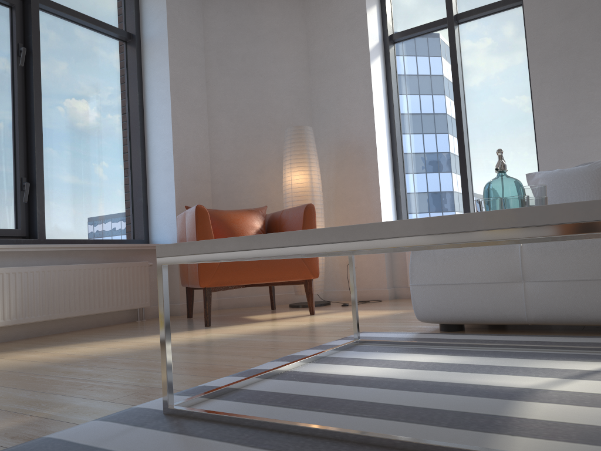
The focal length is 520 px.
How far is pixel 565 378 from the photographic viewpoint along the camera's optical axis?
143cm

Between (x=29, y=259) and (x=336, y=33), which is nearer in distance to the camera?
(x=29, y=259)

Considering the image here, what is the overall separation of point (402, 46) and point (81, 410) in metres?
4.50

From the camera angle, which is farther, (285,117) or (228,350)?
(285,117)

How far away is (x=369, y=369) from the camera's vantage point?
1714 millimetres

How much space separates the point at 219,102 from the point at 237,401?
3.84m

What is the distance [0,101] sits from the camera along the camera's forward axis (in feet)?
12.1

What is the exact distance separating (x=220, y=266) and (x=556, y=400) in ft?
7.99

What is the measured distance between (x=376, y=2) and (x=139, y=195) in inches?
112

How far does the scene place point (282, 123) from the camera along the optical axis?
16.2 ft

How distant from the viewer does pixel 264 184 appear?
4864mm

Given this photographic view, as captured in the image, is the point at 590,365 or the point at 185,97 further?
the point at 185,97

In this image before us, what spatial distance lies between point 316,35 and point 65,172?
2.62 meters

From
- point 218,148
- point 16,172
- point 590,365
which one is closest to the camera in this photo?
point 590,365

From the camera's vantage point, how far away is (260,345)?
8.01ft

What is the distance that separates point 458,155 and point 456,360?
3.26 m

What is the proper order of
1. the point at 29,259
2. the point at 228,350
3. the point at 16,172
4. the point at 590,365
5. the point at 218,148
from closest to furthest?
the point at 590,365 → the point at 228,350 → the point at 29,259 → the point at 16,172 → the point at 218,148

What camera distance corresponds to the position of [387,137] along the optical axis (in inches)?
191

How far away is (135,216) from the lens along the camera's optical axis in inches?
179

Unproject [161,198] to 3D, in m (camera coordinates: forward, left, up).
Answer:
(4.47, 1.20, 0.23)

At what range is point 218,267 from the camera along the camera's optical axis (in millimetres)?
3378

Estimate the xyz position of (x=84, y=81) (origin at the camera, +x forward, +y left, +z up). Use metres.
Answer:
(4.28, 1.77, 1.18)

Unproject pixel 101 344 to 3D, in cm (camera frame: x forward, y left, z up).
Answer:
(284, 109, -65)
